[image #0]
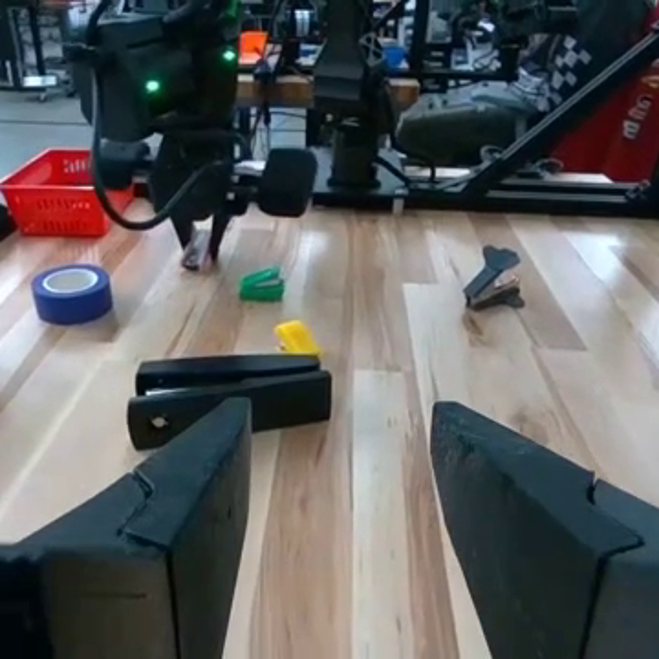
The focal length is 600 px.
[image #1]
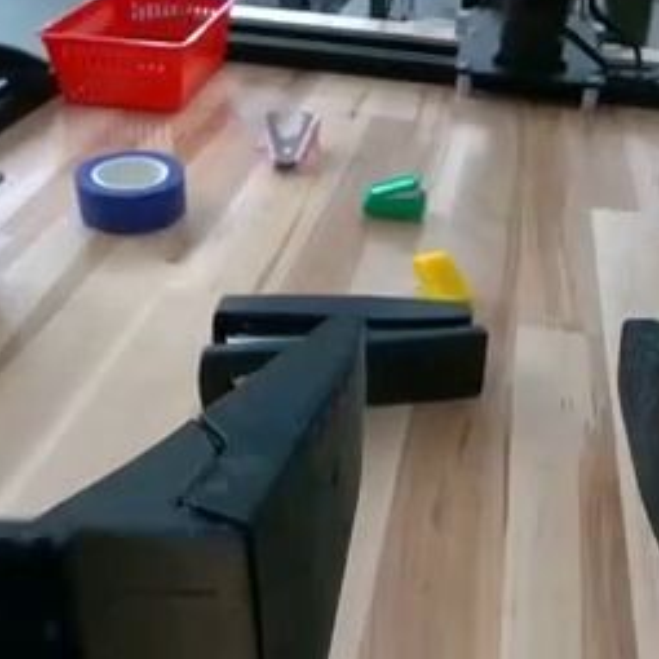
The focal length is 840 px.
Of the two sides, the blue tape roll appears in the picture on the left.
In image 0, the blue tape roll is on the left.
